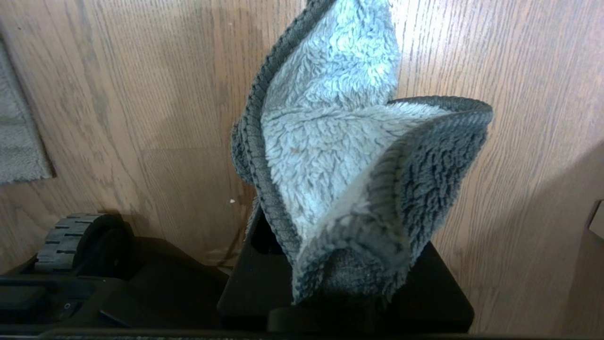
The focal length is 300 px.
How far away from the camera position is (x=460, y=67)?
421 mm

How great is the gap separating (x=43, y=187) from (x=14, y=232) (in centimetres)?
11.6

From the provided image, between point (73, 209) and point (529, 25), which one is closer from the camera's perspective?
point (529, 25)

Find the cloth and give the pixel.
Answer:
[340,170]

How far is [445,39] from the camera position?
0.408 metres

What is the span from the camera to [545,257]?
0.547 m

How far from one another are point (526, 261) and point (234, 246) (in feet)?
1.738

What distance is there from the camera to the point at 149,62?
1.370 feet

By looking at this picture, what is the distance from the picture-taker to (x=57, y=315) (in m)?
0.311

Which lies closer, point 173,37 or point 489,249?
point 173,37

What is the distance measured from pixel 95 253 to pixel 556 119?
0.698 m

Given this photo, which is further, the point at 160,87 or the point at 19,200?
the point at 19,200

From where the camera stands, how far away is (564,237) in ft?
1.738

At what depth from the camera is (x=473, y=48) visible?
16.21 inches

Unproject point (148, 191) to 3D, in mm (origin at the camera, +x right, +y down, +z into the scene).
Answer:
(-251, 40, 493)

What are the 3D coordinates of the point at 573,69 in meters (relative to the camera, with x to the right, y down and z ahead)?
(0.375, -0.135, 0.422)

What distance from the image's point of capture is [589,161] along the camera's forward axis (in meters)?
0.474

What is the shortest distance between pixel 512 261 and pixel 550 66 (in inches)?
13.35
